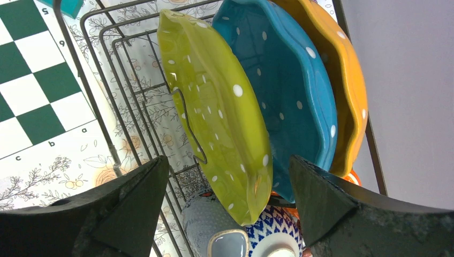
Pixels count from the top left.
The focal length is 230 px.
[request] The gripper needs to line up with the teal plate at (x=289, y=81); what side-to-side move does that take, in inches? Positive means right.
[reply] +1.7
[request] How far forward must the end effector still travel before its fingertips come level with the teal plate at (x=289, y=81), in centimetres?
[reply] 5.3
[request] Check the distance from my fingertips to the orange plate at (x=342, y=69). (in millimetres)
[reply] 92
